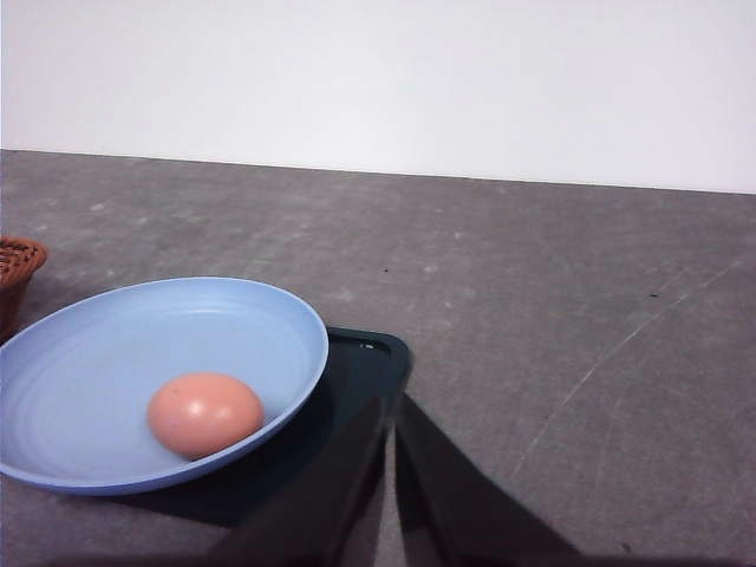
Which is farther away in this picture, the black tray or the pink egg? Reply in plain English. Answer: Comparing the pink egg and the black tray, the more distant object is the black tray.
